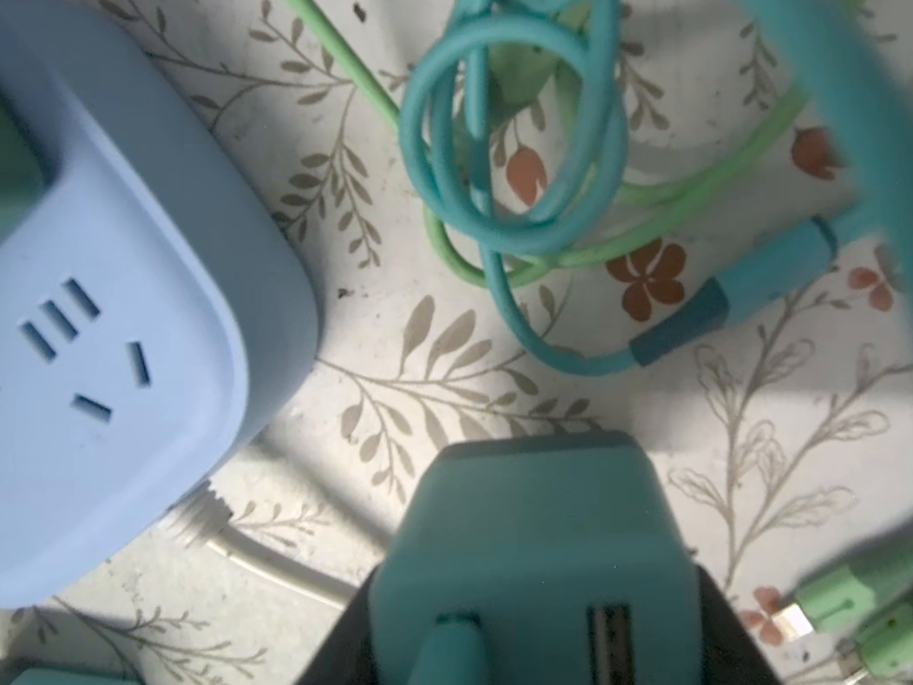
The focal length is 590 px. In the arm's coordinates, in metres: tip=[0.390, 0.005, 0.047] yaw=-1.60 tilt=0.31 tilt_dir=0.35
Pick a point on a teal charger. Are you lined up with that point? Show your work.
Teal charger: at (535, 635)
Spot straight below the gripper: (537, 596)
Offset right in the picture ≈ 0.002 m
Offset up in the picture ≈ 0.013 m, after correcting for the viewing angle (in raw pixels, the point is below the landing spot)
Picture right, in the arm's axes = (cos(yaw), sin(yaw)) = (cos(-1.60), sin(-1.60)) = (-0.029, -1.000)
Picture up, in the arm's axes = (-sin(yaw), cos(yaw)) = (1.000, -0.029)
Move = offset right × picture right + offset up × picture up = 0.002 × (-0.029, -1.000) + 0.013 × (1.000, -0.029) = (0.013, -0.002) m
Target = tip + move = (0.390, 0.005) + (0.013, -0.002) = (0.403, 0.003) m
Length of the move = √(0.013² + (-0.002)²) = 0.013 m
Lined up (within 0.02 m)? 0.013 < 0.02, so yes
